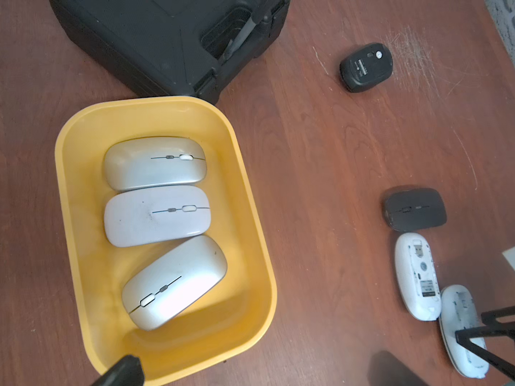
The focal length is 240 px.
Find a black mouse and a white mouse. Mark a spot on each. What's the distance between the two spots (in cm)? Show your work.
Black mouse: at (414, 208), depth ≈ 36.7 cm
White mouse: at (156, 214), depth ≈ 26.2 cm
Gap in the image plane ≈ 34.5 cm
Depth gap = 36.7 - 26.2 = 10.5 cm
Straight-line distance = sqrt(gap in the image plane^2 + depth gap^2) = sqrt(34.5^2 + 10.5^2) = 36.1 cm
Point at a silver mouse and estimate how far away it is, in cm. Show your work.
Position in the image: (173, 282)
Edge pixels: (158, 259), (190, 304)
Span in pixels = sqrt((190 - 158)^2 + (304 - 259)^2) = 55 px
Physical span ≈ 5.6 cm
Depth = focal length * physical span / span in pixels = 240 * 5.6 / 55 = 24.4 cm
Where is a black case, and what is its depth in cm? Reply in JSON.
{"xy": [159, 42], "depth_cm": 26.7}
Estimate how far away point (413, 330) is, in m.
0.339
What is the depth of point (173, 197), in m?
0.270
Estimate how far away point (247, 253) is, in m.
0.288
